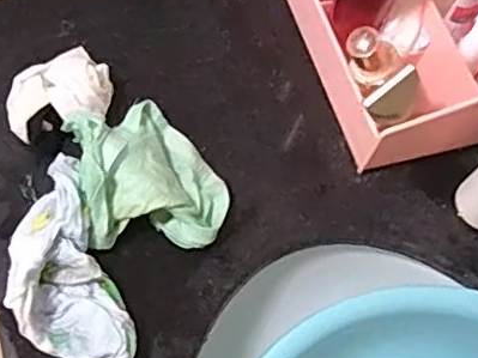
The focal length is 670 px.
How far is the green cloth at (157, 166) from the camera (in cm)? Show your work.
Opposite edges: (78, 185), (227, 185)
True size ~ 12.1 cm
Apparent size = 227 - 78 = 149 px
Depth = focal length * true size / apparent size = 670 * 12.1 / 149 = 54.4 cm
